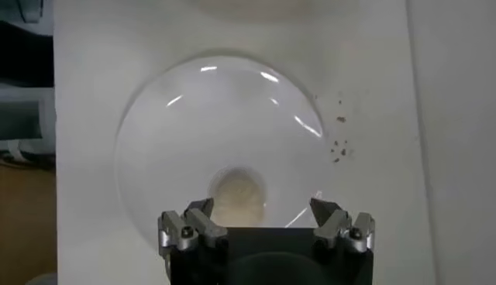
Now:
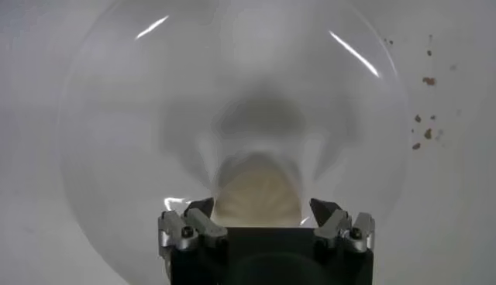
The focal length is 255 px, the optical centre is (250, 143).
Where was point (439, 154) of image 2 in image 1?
[351, 165]
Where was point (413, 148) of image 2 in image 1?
[334, 161]
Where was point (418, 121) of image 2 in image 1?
[336, 144]
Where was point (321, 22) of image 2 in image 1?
[271, 87]
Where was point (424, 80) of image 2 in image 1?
[338, 118]
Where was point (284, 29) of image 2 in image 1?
[249, 92]
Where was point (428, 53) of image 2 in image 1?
[339, 102]
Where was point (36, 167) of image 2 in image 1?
[92, 182]
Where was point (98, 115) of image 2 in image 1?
[134, 147]
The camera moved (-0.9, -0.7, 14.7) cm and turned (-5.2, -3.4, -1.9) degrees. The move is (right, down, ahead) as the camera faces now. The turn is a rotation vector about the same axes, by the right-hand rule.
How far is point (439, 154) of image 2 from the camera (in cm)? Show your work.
Same point in image 1: (351, 165)
Lens distortion: small
Corrected for the turn = (351, 165) rotated by (5.2, 3.4, 1.9) degrees = (368, 146)
Disparity in x = 368 − 439 = -71 px
Pixels from centre = 368 − 250 = 118 px
Depth = (focal length × move right − pixels from centre × move ahead) / disparity = (255 × (-0.9) − 118 × 14.7) / (-71) = (-229.5 − 1734.6) / (-71) = -1964.1 / (-71) = 27.7 cm
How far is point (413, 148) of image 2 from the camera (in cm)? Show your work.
Same point in image 1: (334, 161)
Lens distortion: small
Corrected for the turn = (334, 161) rotated by (5.2, 3.4, 1.9) degrees = (351, 141)
Disparity in x = 351 − 413 = -62 px
Pixels from centre = 351 − 250 = 101 px
Depth = (focal length × move right − pixels from centre × move ahead) / disparity = (255 × (-0.9) − 101 × 14.7) / (-62) = (-229.5 − 1484.7) / (-62) = -1714.2 / (-62) = 27.6 cm
